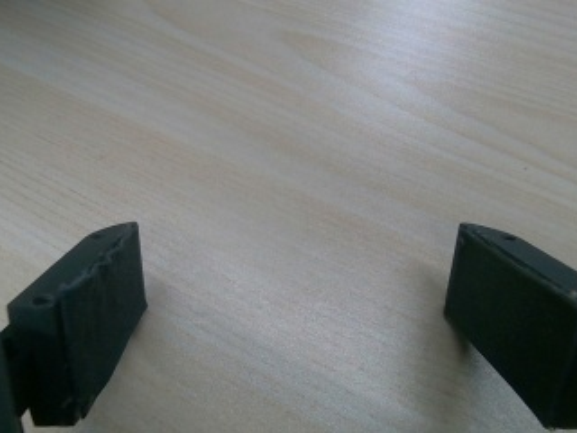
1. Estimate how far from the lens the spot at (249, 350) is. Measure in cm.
About 10 cm from the camera.
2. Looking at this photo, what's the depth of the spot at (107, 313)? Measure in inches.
Approximately 3 in.
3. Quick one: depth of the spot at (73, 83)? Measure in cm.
Approximately 14 cm.
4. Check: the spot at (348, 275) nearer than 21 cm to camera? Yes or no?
yes
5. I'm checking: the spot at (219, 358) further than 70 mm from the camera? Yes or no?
yes
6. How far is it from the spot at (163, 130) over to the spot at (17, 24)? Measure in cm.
roughly 9 cm
